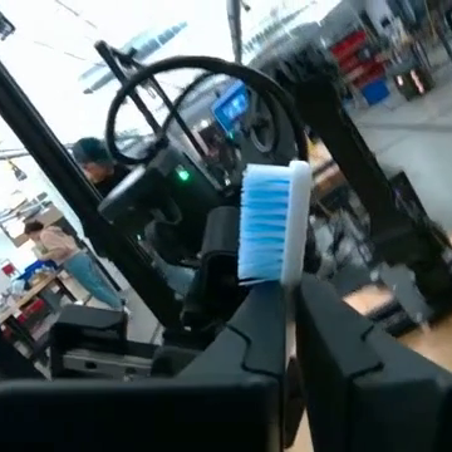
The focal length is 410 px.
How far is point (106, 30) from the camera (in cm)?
432.2
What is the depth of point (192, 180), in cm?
27.0
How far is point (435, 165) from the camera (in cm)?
363.7
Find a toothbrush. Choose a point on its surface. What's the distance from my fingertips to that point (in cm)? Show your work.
Where the fingertips would meet: pixel (292, 292), depth ~ 10.9 cm
Toothbrush: pixel (275, 187), depth ~ 9.8 cm
Ahead = object depth - fingertip depth = 9.8 - 10.9 = -1.1 cm
Right of the fingertips ~ -0.5 cm
Down from the fingertips ~ -2.7 cm
Straight-line distance = sqrt(ahead**2 + right**2 + down**2) = sqrt((-1.1)**2 + (-0.5)**2 + (-2.7)**2) = 3.0 cm
